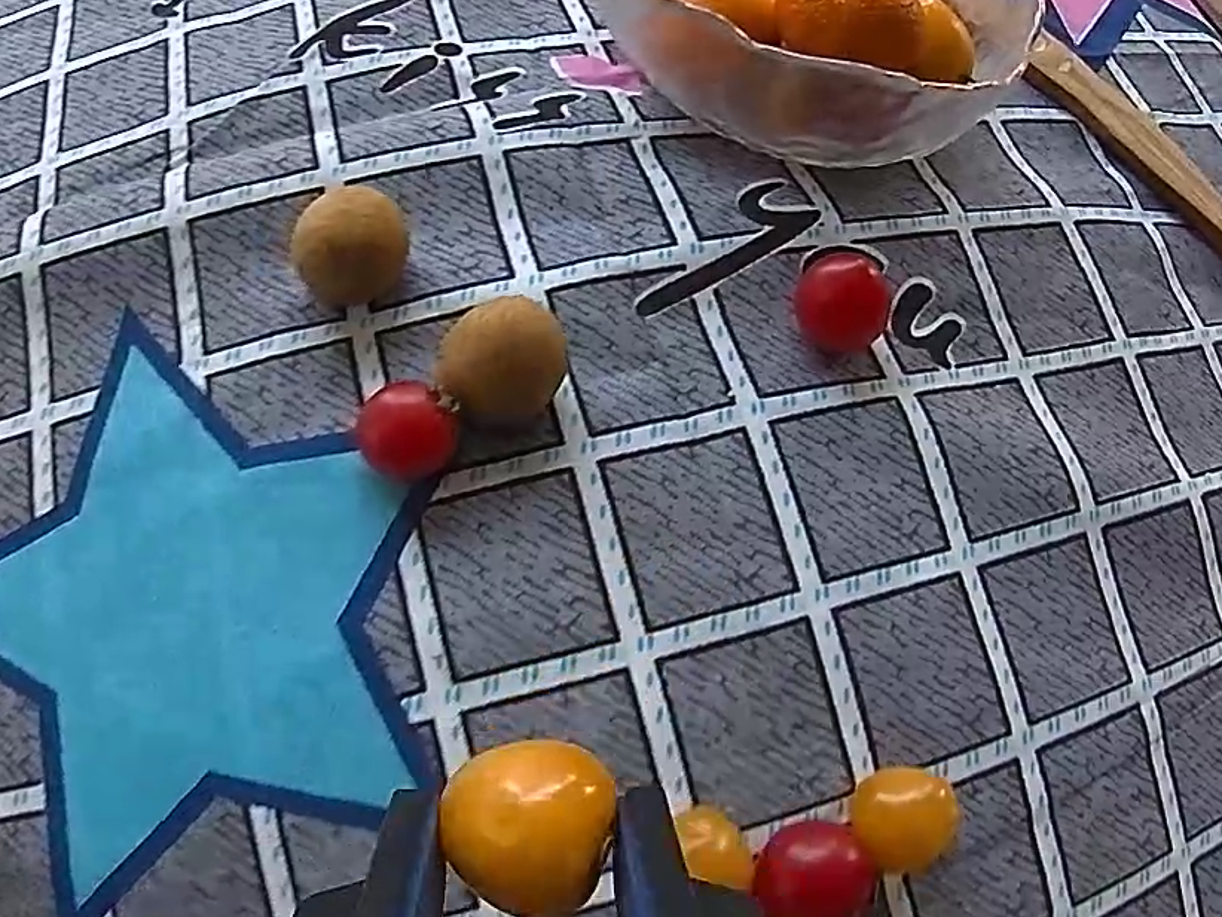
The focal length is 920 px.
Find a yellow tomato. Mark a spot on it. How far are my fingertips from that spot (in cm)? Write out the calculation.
Where the fingertips would meet: pixel (526, 816), depth ≈ 13.1 cm
Yellow tomato: pixel (524, 815), depth ≈ 11.2 cm
Forward = object depth - fingertip depth = 11.2 - 13.1 = -1.9 cm
Right of the fingertips ≈ 0.0 cm
Down from the fingertips ≈ -0.5 cm
Straight-line distance = √(forward² + right² + down²) = √((-1.9)² + 0.0² + (-0.5)²) = 2.0 cm
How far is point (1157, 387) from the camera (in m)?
0.207
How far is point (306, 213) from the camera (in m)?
0.186
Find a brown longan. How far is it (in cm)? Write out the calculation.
Pixel: (500, 358)
Opposite edges: (458, 406), (551, 313)
Apparent size = √((551 - 458)² + (406 - 313)²) = 132 px
Real size ≈ 2.6 cm
Distance from the camera = focal length · real size / apparent size = 920 · 2.6 / 132 = 18.1 cm
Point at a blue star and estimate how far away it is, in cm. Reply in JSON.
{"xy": [177, 620], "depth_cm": 18.0}
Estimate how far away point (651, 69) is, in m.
0.202
